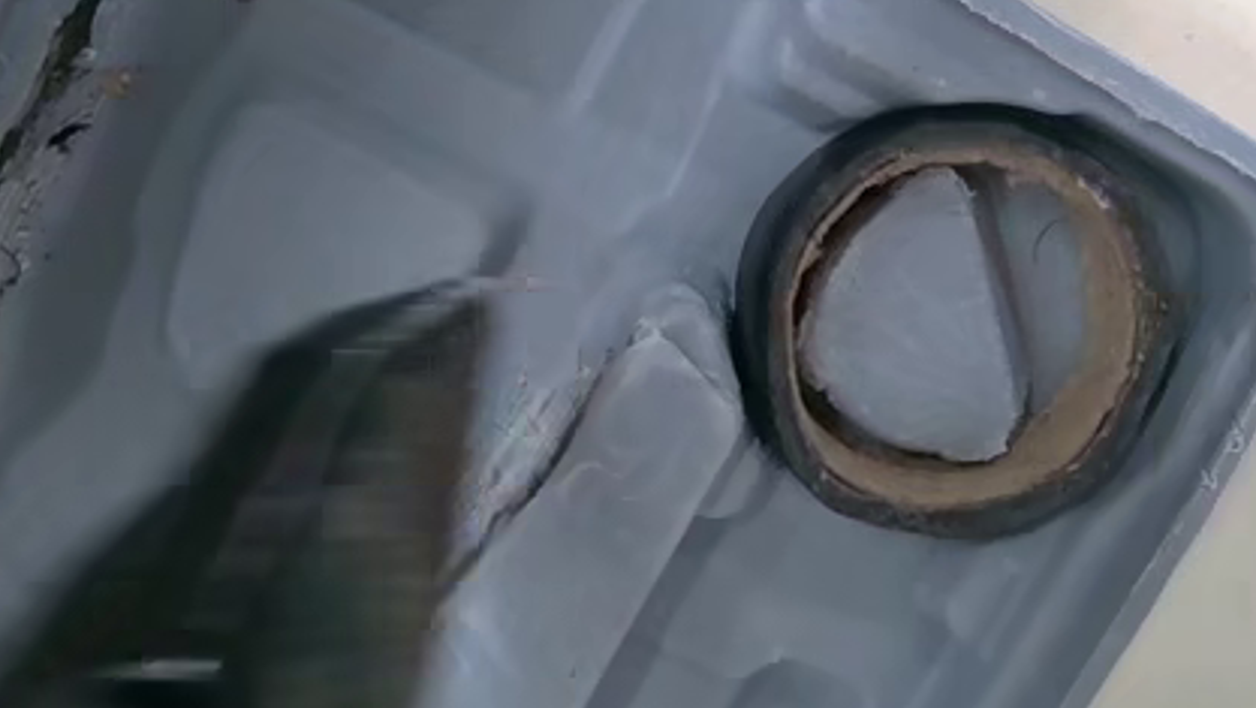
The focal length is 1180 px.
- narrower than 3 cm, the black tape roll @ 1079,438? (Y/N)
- N
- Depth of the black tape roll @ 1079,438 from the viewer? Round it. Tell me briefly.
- Along the camera's viewing axis, the black tape roll @ 1079,438 is 12 cm out.
